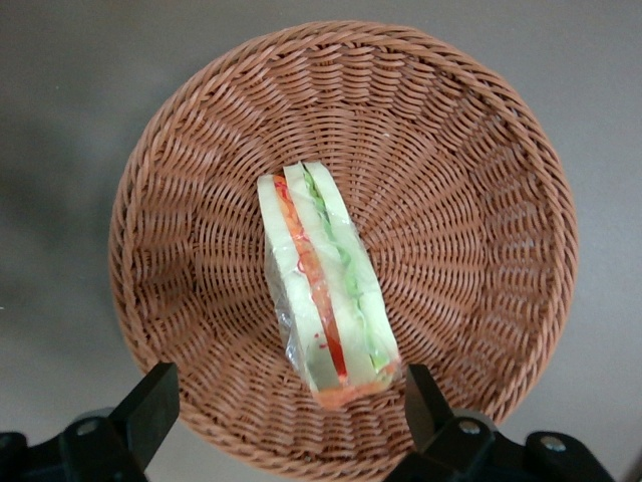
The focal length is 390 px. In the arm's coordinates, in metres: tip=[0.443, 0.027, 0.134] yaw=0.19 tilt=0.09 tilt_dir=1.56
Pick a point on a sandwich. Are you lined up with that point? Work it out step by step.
Sandwich: pixel (321, 292)
Spot straight below the gripper: (297, 352)
Offset right in the picture ≈ 0.012 m
Offset up in the picture ≈ 0.026 m
Picture right, in the arm's axes = (cos(yaw), sin(yaw)) = (cos(0.19), sin(0.19)) = (0.982, 0.189)
Picture up, in the arm's axes = (-sin(yaw), cos(yaw)) = (-0.189, 0.982)
Move = offset right * picture right + offset up * picture up = 0.012 * (0.982, 0.189) + 0.026 * (-0.189, 0.982) = (0.007, 0.028) m
Goal = tip + move = (0.443, 0.027) + (0.007, 0.028) = (0.450, 0.055) m
Distance to move = sqrt(0.007^2 + 0.028^2) = 0.029 m
Lined up (within 0.02 m)? 0.029 >= 0.02, so no
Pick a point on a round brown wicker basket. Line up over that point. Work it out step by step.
Round brown wicker basket: pixel (471, 200)
Spot straight below the gripper: (297, 352)
Offset right in the picture ≈ 0.122 m
Offset up in the picture ≈ 0.075 m
Picture right, in the arm's axes = (cos(yaw), sin(yaw)) = (cos(0.19), sin(0.19)) = (0.982, 0.189)
Picture up, in the arm's axes = (-sin(yaw), cos(yaw)) = (-0.189, 0.982)
Move = offset right * picture right + offset up * picture up = 0.122 * (0.982, 0.189) + 0.075 * (-0.189, 0.982) = (0.106, 0.097) m
Goal = tip + move = (0.443, 0.027) + (0.106, 0.097) = (0.549, 0.124) m
Distance to move = sqrt(0.106^2 + 0.097^2) = 0.144 m
Lined up to begin with (within 0.02 m)? 0.144 >= 0.02, so no
